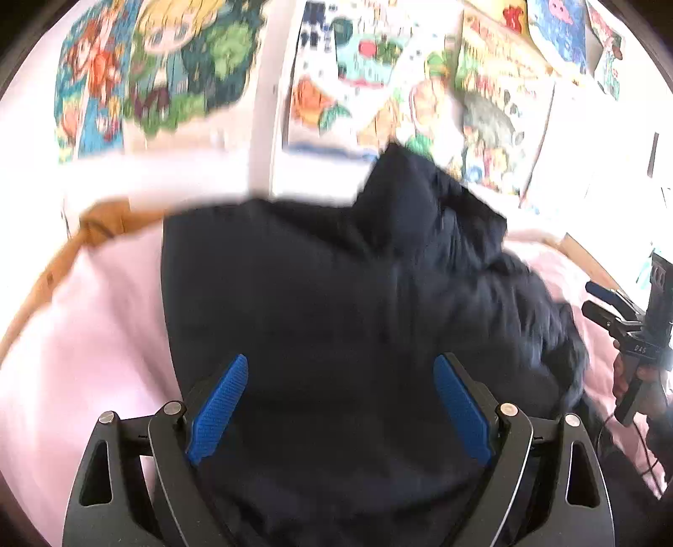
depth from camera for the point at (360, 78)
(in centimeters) It's about 28.9 centimeters away.
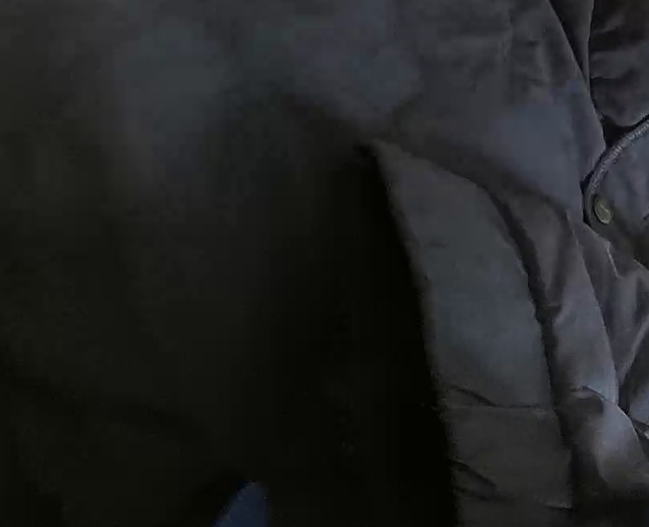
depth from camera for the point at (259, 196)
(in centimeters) It's about 11.1 centimeters away.
